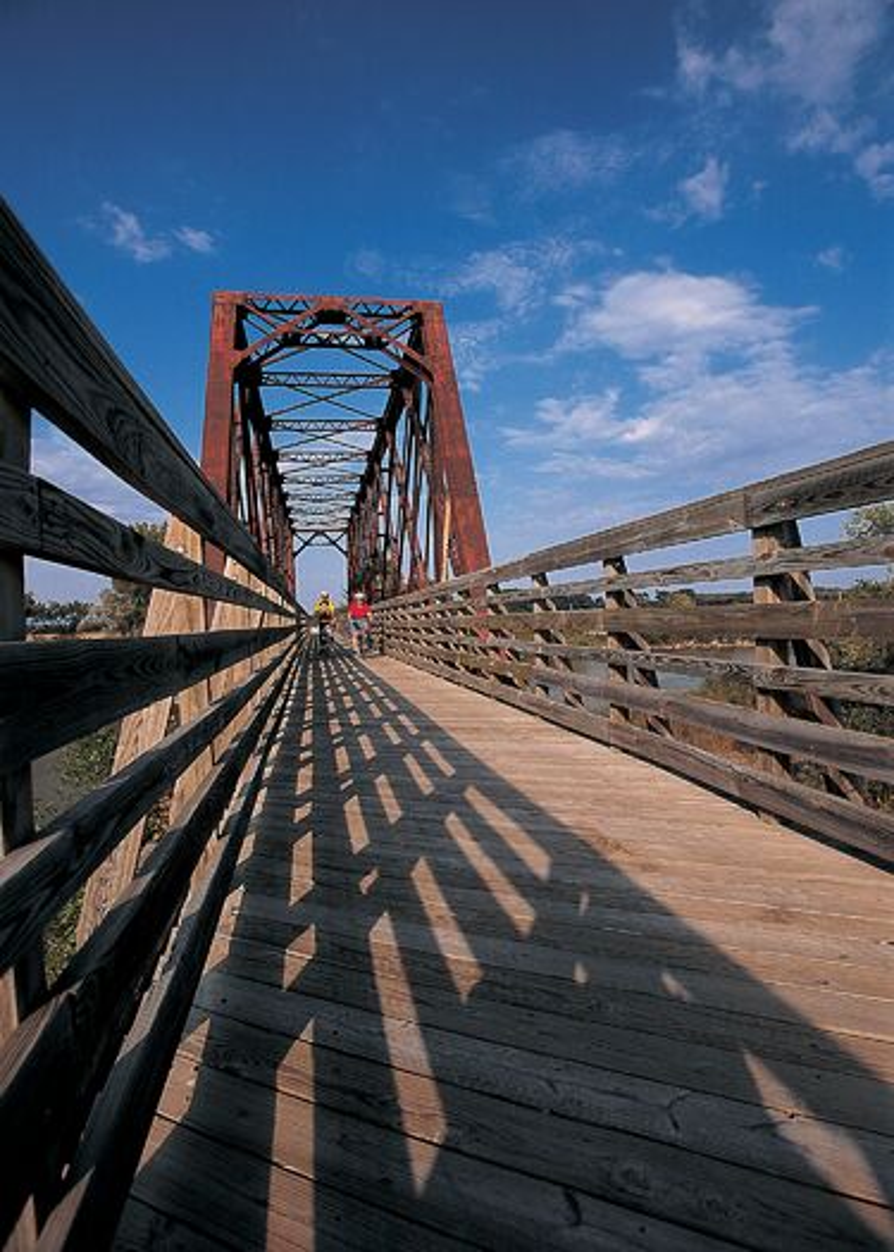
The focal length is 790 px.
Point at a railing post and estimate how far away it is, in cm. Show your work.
Pixel: (792, 654)
Edge pixels: (768, 525), (833, 792)
Apparent span = sqrt((833 - 768)^2 + (792 - 525)^2) = 275 px
Physical span ≈ 105.0 cm
Distance from the camera = focal length * physical span / apparent span = 790 * 105.0 / 275 = 301.6 cm
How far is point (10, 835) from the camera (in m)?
1.998
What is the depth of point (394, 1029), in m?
2.393
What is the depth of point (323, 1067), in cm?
233.0
